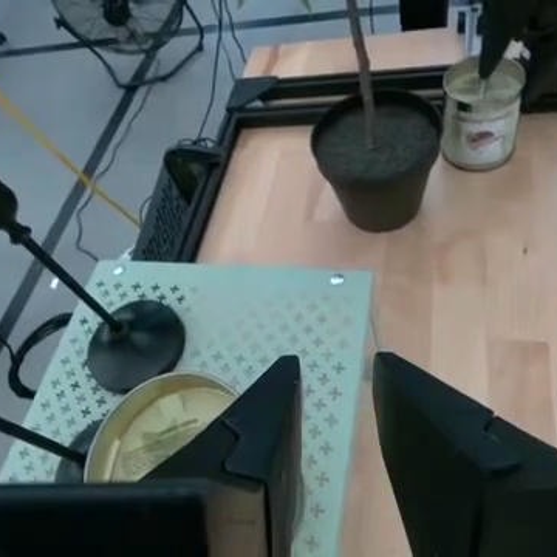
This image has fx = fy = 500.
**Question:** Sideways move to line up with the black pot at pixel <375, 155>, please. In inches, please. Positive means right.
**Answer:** +2.7

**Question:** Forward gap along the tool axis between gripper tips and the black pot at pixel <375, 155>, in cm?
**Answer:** 36.9

